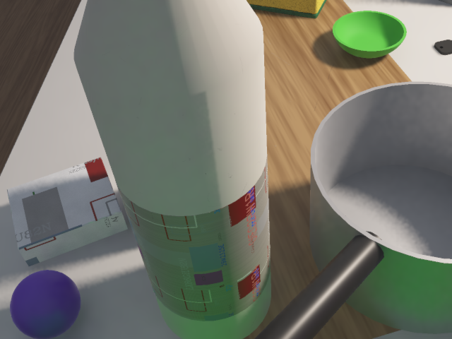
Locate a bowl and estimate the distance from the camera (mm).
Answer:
(369, 33), 631 mm

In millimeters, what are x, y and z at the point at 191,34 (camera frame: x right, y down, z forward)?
(-14, -53, 212)

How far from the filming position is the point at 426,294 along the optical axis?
0.343m

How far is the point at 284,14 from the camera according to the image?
0.681m

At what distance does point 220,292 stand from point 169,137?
137mm

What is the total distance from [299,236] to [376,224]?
6.4cm

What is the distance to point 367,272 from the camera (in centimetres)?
31.8

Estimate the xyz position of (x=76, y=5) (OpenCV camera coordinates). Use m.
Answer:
(-0.600, -0.660, 2.152)

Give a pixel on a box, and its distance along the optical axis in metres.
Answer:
(64, 211), 0.454 metres

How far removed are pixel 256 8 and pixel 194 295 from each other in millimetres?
462

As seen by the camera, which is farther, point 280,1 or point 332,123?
point 280,1

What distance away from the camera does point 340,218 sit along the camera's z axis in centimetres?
34.4

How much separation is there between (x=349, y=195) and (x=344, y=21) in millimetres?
253

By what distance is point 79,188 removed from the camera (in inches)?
18.53

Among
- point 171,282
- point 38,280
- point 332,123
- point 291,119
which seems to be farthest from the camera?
point 291,119

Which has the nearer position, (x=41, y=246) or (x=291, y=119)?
(x=41, y=246)

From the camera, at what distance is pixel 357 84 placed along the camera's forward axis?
57.7 centimetres

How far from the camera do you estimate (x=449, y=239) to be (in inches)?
16.95

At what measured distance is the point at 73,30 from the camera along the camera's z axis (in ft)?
2.286
